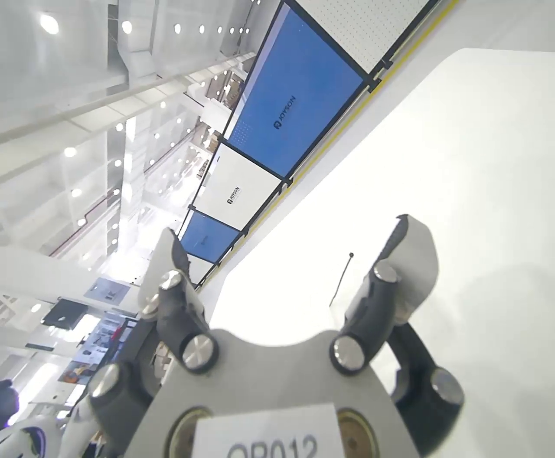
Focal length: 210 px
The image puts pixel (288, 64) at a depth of 1.8 m.
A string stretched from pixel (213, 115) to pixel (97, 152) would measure 4.0 m.
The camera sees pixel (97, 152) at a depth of 5.4 m.
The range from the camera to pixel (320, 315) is 0.3 m.
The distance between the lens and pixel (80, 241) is 5.5 m.
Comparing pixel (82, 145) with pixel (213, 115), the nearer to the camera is pixel (82, 145).
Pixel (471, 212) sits 0.2 m from the camera.
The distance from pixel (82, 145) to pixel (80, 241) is 2.6 m.
